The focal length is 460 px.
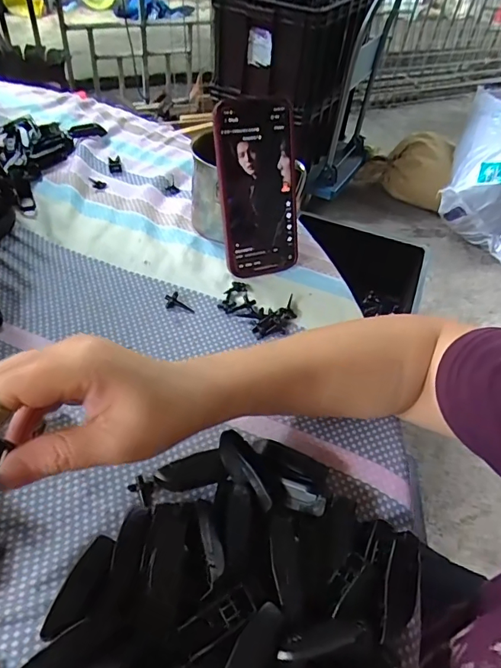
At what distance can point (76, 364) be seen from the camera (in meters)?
0.21

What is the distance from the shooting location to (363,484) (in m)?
0.33

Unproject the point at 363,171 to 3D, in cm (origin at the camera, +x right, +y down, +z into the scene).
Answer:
(55.7, -79.9, 228.5)

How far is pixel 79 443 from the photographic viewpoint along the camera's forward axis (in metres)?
0.21

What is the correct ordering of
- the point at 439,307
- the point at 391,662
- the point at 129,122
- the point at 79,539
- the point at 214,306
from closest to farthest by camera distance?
the point at 391,662
the point at 79,539
the point at 214,306
the point at 129,122
the point at 439,307

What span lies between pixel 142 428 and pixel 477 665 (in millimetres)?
212

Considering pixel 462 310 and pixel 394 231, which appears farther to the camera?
pixel 394 231

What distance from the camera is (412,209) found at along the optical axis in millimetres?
2179

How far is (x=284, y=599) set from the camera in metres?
0.25

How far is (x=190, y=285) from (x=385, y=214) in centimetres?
191.5

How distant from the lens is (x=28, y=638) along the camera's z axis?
0.827 ft

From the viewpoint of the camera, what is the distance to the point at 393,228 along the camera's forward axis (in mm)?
2137

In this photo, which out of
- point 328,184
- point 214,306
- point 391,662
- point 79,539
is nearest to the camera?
point 391,662

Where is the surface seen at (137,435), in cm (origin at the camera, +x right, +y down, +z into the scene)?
(-5.4, 4.8, 22.3)

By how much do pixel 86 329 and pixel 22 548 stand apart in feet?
0.61

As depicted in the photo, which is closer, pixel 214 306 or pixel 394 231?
pixel 214 306

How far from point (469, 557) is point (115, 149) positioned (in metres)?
1.16

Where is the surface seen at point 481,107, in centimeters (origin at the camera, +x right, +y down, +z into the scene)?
(108.3, -106.6, 218.7)

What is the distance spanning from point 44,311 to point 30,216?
0.15 metres

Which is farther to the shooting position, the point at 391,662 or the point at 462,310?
the point at 462,310

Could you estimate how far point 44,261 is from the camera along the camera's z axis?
18.00 inches

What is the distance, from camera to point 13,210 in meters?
0.50

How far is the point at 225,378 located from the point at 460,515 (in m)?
1.13
